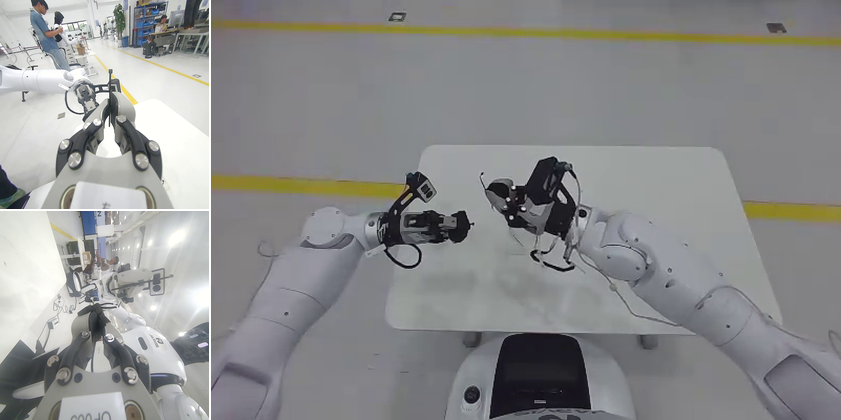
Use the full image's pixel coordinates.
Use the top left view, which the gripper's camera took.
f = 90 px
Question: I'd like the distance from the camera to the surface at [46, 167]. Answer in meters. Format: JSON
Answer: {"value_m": 1.077}

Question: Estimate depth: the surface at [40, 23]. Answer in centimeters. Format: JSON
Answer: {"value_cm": 150.9}

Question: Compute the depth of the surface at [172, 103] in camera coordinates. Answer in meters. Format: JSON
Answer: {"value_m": 1.390}

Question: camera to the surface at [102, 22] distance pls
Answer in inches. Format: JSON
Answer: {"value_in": 214.5}

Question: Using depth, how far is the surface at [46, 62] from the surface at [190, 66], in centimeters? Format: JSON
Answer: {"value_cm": 584.9}

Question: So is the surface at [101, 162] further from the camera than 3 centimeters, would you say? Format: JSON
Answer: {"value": true}

